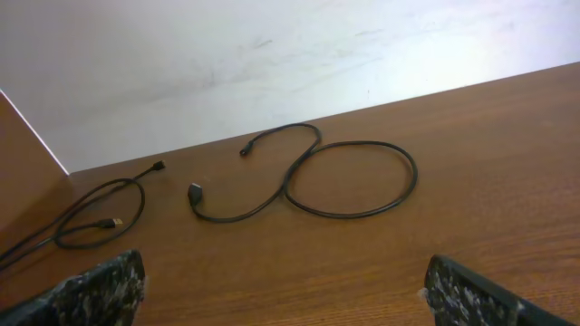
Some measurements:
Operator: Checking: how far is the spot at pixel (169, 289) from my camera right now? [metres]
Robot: 0.319 m
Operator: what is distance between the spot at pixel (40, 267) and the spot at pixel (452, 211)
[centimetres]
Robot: 53.8 cm
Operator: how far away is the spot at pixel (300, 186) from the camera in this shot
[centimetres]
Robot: 42.8 cm
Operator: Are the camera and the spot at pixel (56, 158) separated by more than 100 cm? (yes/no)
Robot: No
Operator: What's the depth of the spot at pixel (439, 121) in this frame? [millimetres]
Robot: 495 mm
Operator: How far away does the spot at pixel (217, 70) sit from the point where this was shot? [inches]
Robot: 22.3 in
